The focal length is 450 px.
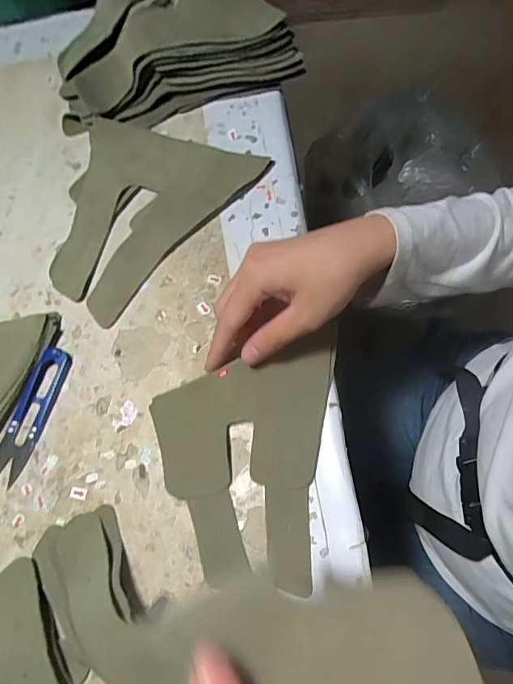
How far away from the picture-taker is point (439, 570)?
41.1cm

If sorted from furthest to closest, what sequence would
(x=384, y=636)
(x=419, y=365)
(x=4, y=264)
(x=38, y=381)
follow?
(x=419, y=365)
(x=4, y=264)
(x=38, y=381)
(x=384, y=636)

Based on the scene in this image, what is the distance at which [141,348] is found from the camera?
0.360m

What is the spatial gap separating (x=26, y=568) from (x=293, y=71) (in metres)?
0.441

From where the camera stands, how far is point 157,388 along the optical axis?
1.131 feet

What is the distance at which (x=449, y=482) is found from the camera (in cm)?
35.1

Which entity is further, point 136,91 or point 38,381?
point 136,91

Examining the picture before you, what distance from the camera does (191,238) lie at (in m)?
0.390

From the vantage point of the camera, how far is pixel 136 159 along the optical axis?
42.0cm

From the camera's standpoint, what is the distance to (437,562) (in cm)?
41.3

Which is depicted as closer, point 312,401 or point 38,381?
point 312,401

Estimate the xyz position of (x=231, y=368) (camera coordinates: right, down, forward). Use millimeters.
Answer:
(-17, 21, 330)

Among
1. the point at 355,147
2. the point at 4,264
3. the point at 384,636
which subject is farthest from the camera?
the point at 355,147

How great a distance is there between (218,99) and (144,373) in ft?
0.825

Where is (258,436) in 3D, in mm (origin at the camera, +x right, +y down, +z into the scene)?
(2, 68, 316)

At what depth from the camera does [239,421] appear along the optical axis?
0.322 m

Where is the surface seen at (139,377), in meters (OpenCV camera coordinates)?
(-0.085, 0.030, 0.352)

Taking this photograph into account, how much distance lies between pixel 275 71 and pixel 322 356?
0.259 metres

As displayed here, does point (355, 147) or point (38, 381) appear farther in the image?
point (355, 147)

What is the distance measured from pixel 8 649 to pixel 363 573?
0.224m

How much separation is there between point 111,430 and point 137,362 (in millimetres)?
54

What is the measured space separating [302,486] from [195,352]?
129mm

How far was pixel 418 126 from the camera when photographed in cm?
68.4
